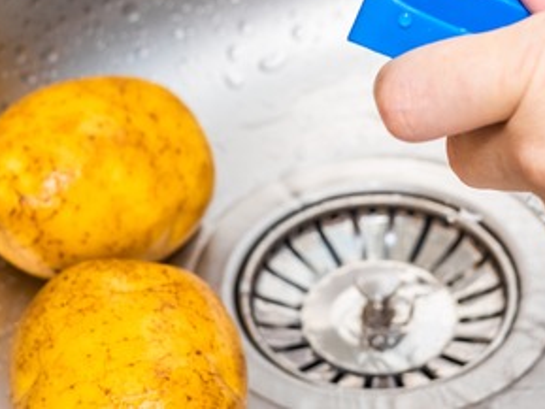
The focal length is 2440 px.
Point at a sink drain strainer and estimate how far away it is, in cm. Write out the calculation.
Pixel: (379, 291)
Opposite edges: (236, 298), (515, 287)
Span in the image = sqrt((515 - 236)^2 + (298 - 287)^2) = 279 px
True span: about 8.8 cm
Depth = focal length * true span / span in the image = 2440 * 8.8 / 279 = 77.0 cm
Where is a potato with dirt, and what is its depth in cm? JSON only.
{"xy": [89, 174], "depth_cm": 70.8}
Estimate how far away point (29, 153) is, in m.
0.71
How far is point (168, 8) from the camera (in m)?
0.84
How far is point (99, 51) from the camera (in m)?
0.83
